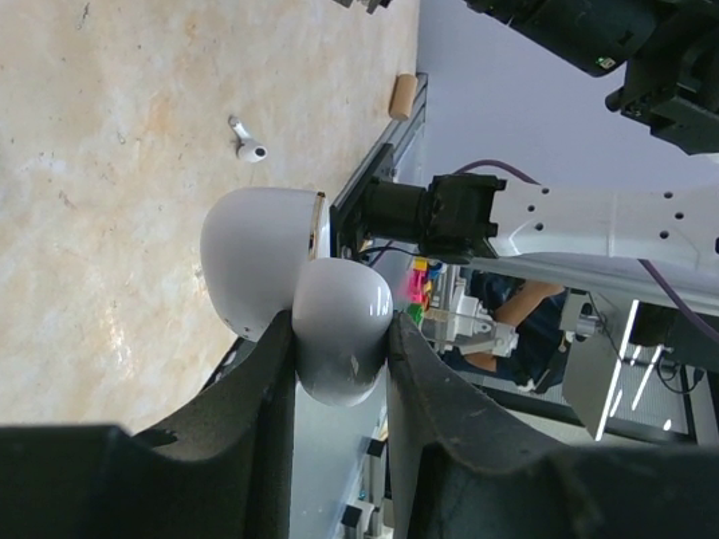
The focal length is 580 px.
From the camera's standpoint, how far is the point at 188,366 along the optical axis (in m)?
0.345

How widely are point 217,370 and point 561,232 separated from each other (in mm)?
326

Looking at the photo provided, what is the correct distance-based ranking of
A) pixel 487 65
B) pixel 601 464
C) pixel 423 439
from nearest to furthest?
pixel 601 464, pixel 423 439, pixel 487 65

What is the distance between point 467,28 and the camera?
780 millimetres

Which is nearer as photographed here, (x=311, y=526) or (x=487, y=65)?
(x=311, y=526)

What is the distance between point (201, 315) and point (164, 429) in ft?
0.912

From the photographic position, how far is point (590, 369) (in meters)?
1.221

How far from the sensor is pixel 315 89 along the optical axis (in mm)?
451

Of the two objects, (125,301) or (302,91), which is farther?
(302,91)

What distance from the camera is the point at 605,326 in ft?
3.827

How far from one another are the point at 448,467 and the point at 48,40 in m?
0.206

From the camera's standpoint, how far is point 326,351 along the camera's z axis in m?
0.126

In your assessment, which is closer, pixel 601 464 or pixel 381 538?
pixel 601 464

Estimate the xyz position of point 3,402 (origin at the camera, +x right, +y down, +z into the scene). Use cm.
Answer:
(-13.3, 5.0, 21.2)

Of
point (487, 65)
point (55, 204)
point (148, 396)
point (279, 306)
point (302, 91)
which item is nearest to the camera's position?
point (279, 306)

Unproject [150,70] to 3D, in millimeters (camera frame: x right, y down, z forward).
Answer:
(-94, -89, 255)

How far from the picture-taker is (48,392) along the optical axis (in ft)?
0.772

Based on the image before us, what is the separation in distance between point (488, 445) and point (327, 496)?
0.712 metres

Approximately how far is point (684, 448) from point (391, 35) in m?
0.651

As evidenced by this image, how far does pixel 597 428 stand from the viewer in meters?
1.196

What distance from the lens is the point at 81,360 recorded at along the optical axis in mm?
251

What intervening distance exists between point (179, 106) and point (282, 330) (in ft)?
0.630

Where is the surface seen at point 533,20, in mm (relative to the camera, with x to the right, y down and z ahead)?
(77, -111, 256)
